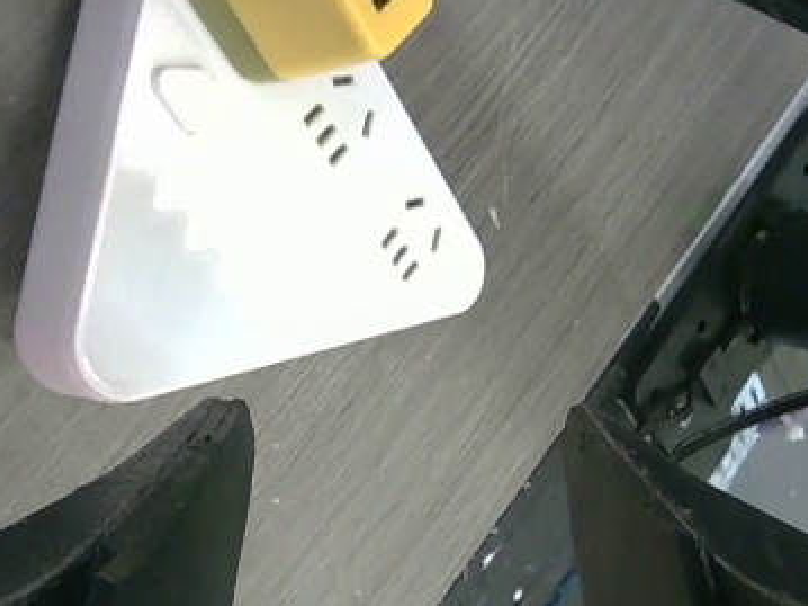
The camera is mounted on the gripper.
Imagine wiping the image blank with a sideways stroke beginning at the right border. Does the socket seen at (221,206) vanish ahead of the centre point? -> no
Nudging the socket so it sits further from the image's vertical centre line means moving it which way, left or right? -> left
